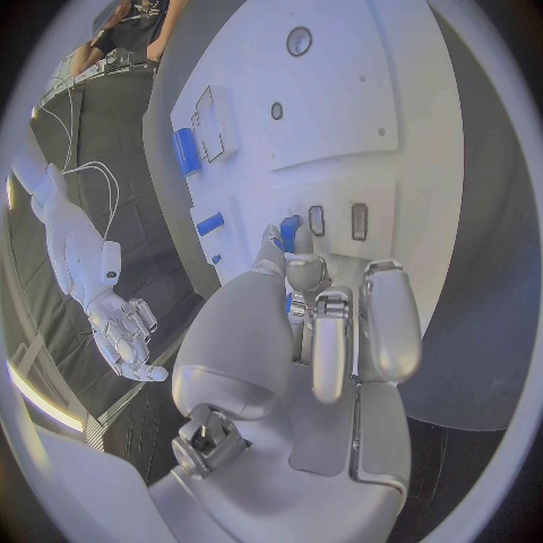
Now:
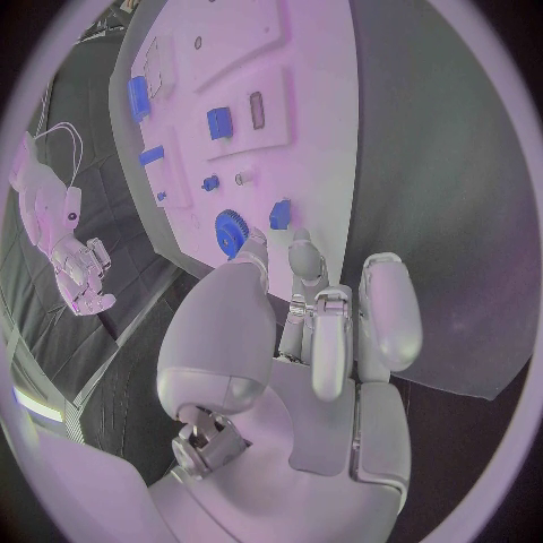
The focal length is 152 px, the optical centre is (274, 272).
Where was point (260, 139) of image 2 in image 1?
[357, 249]
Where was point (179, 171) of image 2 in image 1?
[242, 243]
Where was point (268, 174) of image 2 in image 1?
[357, 278]
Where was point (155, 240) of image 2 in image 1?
[195, 281]
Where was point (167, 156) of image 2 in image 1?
[228, 224]
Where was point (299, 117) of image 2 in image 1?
[400, 237]
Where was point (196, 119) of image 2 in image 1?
[270, 199]
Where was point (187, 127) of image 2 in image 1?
[255, 202]
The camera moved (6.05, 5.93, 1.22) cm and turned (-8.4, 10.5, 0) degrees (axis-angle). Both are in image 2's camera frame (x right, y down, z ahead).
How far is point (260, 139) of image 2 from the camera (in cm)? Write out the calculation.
In image 1: (357, 249)
Lens distortion: too large to triangulate
Depth: about 11.2 cm
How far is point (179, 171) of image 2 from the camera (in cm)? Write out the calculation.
In image 1: (242, 243)
Lens distortion: too large to triangulate
Depth: about 19.2 cm
